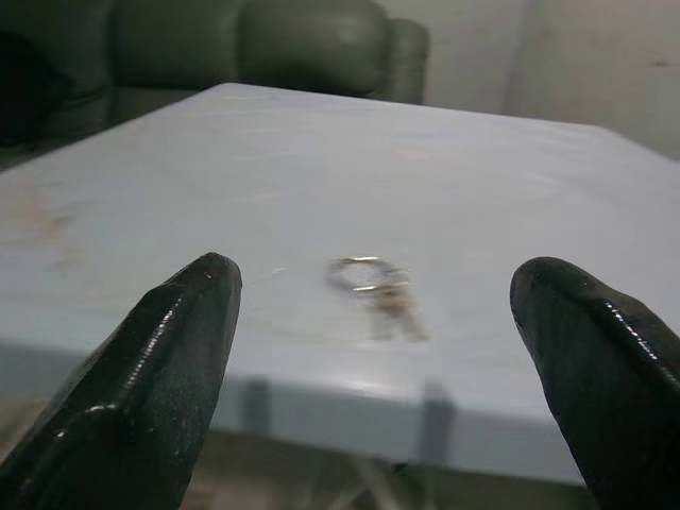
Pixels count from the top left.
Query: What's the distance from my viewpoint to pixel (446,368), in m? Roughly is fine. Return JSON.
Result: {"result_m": 0.22}
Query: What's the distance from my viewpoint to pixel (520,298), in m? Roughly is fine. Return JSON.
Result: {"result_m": 0.10}
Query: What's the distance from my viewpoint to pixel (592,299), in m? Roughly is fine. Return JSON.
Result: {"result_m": 0.07}
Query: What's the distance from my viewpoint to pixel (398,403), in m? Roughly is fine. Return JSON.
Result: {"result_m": 0.20}
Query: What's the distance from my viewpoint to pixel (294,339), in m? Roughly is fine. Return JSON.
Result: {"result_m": 0.22}
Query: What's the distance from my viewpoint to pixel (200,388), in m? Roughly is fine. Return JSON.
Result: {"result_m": 0.08}
